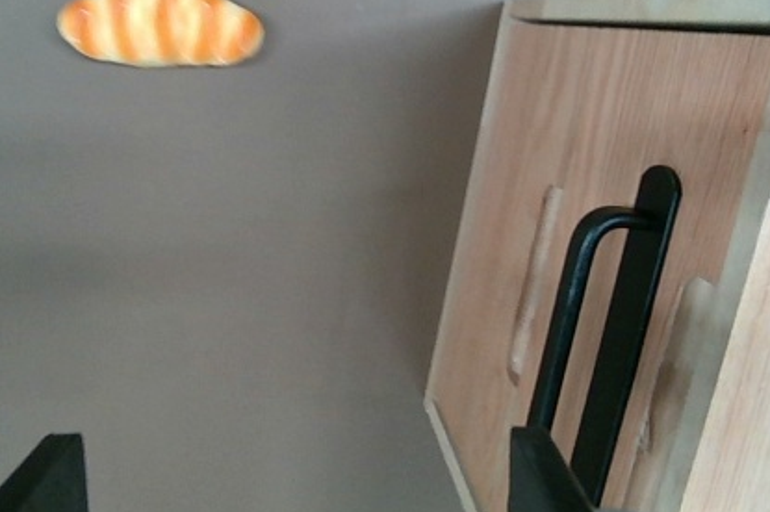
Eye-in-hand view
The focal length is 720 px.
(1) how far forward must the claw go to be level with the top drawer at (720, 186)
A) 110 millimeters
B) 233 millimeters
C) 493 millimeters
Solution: A)
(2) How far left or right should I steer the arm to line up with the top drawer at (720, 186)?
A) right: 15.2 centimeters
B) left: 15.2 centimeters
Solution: A)
